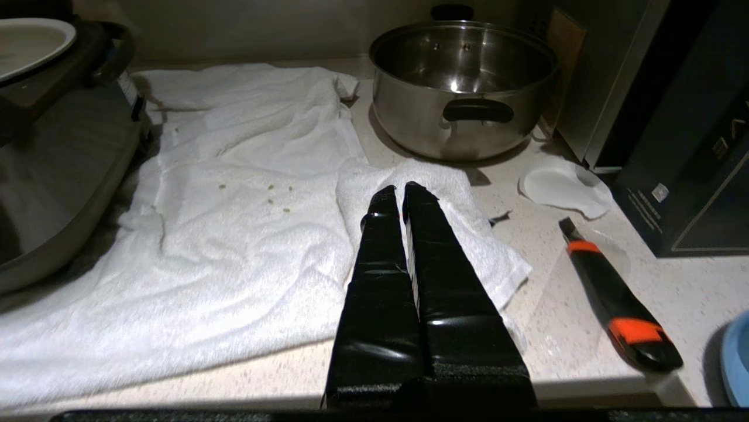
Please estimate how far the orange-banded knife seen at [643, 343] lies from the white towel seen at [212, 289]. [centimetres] 37.5 cm.
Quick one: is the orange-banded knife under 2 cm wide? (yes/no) No.
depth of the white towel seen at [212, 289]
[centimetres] 36.0 cm.
